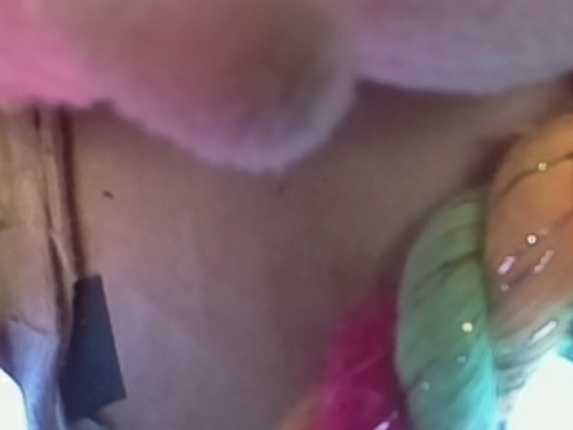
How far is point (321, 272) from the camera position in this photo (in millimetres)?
75

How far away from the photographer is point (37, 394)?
7.6 cm

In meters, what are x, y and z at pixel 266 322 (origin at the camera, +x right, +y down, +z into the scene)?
(-0.002, 0.013, 0.076)

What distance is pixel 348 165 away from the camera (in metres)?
0.073

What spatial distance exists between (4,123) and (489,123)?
0.056m

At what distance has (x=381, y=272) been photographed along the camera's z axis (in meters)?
0.074

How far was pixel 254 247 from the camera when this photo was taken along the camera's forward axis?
75 mm

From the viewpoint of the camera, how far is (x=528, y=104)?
7.0 centimetres

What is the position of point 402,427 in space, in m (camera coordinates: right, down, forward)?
(0.012, 0.021, 0.066)

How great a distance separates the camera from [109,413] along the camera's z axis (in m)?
0.078

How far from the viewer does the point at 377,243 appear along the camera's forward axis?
7.4cm

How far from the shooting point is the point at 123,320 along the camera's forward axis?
77mm

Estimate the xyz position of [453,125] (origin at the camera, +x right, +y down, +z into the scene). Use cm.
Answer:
(1.9, -1.0, 7.1)

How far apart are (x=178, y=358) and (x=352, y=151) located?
0.032 metres

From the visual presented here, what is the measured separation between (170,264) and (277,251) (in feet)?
0.042
